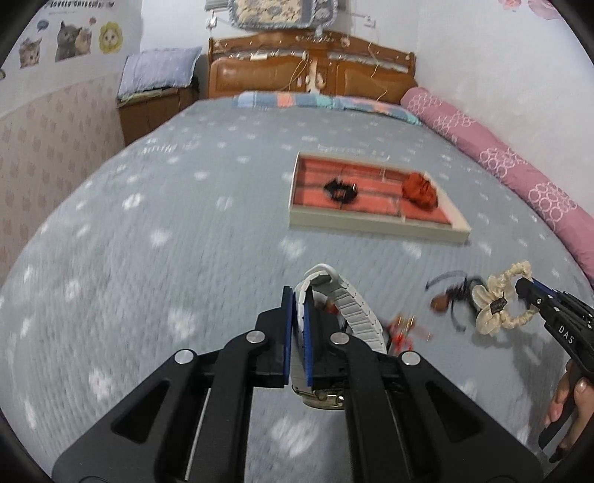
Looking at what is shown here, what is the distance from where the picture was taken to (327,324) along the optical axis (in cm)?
8.6

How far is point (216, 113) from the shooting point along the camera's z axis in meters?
1.044

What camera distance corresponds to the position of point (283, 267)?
0.290m

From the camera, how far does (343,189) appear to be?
0.422m

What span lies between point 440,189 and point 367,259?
299mm

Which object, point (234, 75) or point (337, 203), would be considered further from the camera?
point (234, 75)

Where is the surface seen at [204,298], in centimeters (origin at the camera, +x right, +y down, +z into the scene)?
(-10.5, 7.0, 24.0)

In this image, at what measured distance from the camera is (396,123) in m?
1.213

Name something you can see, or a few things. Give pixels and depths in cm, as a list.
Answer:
- white watch (349,308): 12.4 cm

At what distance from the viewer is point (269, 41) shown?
1353 millimetres

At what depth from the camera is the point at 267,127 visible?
0.824 m

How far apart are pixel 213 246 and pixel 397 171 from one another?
45.6 centimetres

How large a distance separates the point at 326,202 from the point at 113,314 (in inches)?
14.90

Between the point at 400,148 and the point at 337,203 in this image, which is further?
the point at 400,148

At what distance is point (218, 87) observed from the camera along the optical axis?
145.2 cm

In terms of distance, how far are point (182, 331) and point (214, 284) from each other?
7.2 cm

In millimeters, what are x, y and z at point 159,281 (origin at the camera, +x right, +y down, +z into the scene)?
(-171, 55, 246)

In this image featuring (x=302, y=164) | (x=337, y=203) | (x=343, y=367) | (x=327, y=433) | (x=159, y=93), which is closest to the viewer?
(x=343, y=367)
